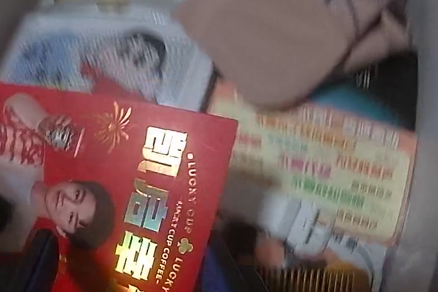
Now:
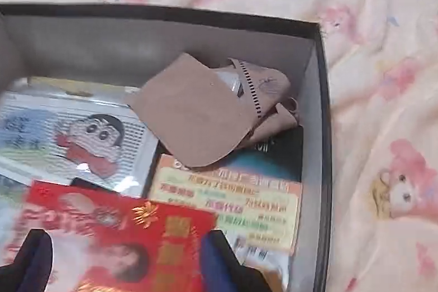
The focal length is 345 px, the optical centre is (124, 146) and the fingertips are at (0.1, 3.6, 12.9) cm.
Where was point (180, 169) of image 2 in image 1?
[243, 105]
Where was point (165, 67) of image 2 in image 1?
out of view
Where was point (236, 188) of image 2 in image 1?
[322, 137]
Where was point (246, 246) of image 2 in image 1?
[328, 228]
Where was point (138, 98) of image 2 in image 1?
[186, 6]
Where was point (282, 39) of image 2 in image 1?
out of view
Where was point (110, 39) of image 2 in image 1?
out of view
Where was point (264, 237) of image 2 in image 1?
[357, 216]
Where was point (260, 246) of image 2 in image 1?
[349, 230]
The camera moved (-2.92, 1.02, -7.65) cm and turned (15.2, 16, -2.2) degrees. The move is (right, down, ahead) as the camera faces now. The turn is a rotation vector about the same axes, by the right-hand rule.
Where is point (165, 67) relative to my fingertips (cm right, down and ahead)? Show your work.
Same point in image 1: out of view, so can't triangulate
Depth by eye ≈ 30.7 cm
Right of the camera ≈ 3.7 cm
Down from the camera ≈ -7.2 cm
From the fingertips = (right, down, depth) - fingertips = (3.7, -7.2, 30.7) - (0.1, 3.6, 12.9) = (3.6, -10.8, 17.8) cm
If I closed now, would that point be between the fingertips? no
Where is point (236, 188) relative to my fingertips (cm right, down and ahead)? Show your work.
Same point in image 1: (322, 137)
Lens distortion: significant, but it mostly cancels in the depth
With the camera's turn undone = (322, 137) rotated by (-15.2, -16, 2.2) degrees = (211, 232)
Disparity in y = 232 - 188 = 44 px
Pixels from centre = 232 - 146 = 86 px
Depth = (focal length * move down - pixels from centre * move ahead) / disparity = (345 * 1.02 - 86 * (-7.65)) / 44 = (351.9 - (-657.9)) / 44 = 1009.8 / 44 = 22.9 cm
Right of the camera ≈ 7.7 cm
Down from the camera ≈ 2.9 cm
From the fingertips = (right, down, depth) - fingertips = (7.7, 2.9, 22.9) - (0.1, 3.6, 12.9) = (7.6, -0.7, 10.0) cm
If I closed now, would that point be between the fingertips? no
